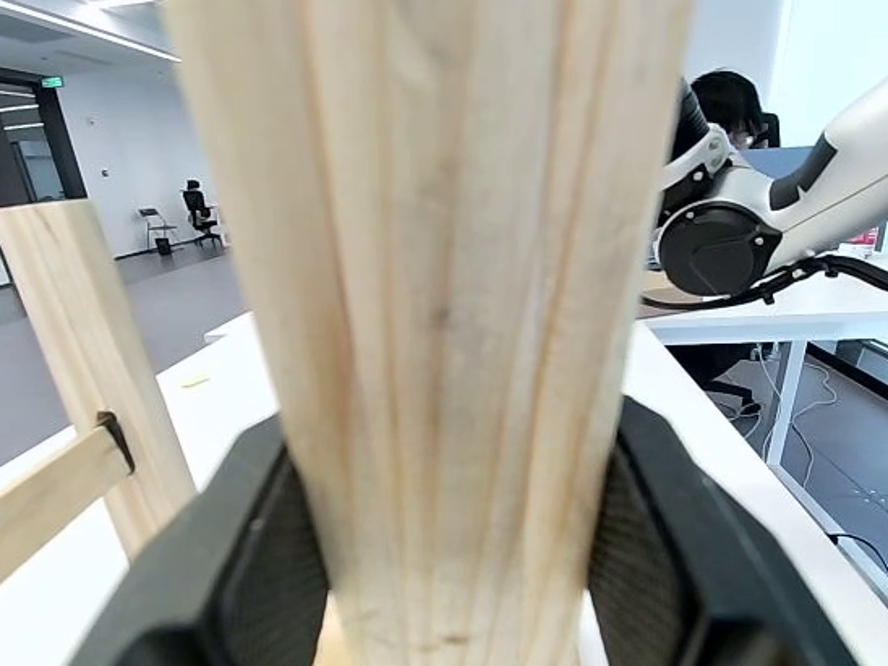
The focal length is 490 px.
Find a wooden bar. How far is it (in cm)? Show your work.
Position in the image: (94, 352)
Endpoints: (57, 386), (144, 352)
Size in pixels = sqrt((144 - 57)**2 + (386 - 352)**2) = 93 px
True size ~ 4.0 cm
Distance = focal length * true size / size in pixels = 490 * 4.0 / 93 = 21.1 cm
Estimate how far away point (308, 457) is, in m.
0.067
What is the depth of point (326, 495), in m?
0.070
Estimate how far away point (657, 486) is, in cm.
6.1
